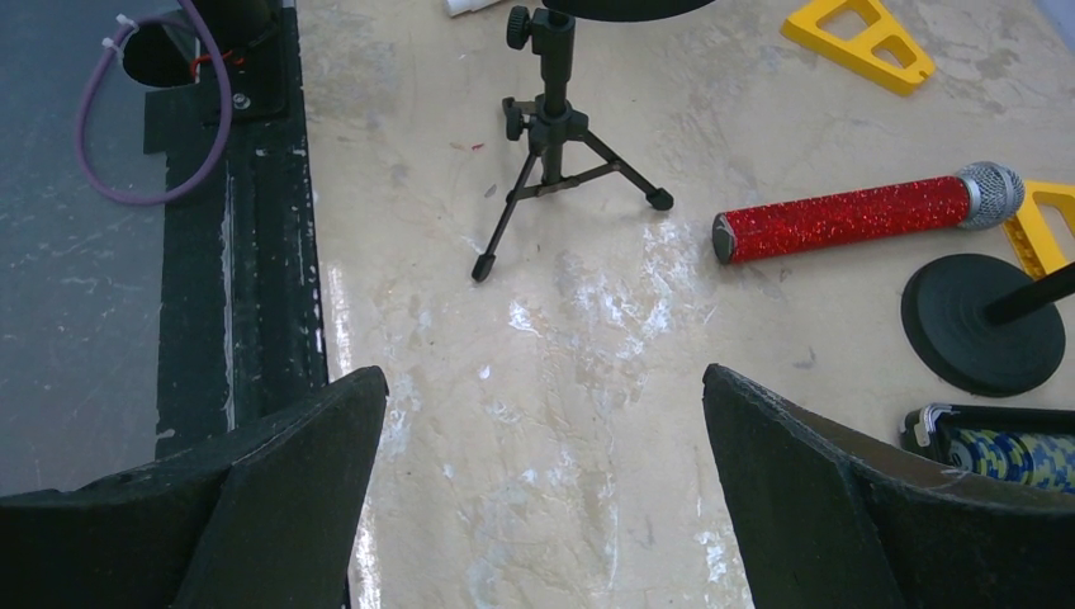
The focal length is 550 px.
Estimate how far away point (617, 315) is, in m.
0.41
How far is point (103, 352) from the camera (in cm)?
38.1
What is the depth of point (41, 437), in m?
0.36
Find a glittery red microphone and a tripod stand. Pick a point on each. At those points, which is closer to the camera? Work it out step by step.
Glittery red microphone: at (972, 199), depth ≈ 40.1 cm
Tripod stand: at (543, 117), depth ≈ 35.2 cm
Compare the depths: 35.2 < 40.1
Closer to the camera: tripod stand
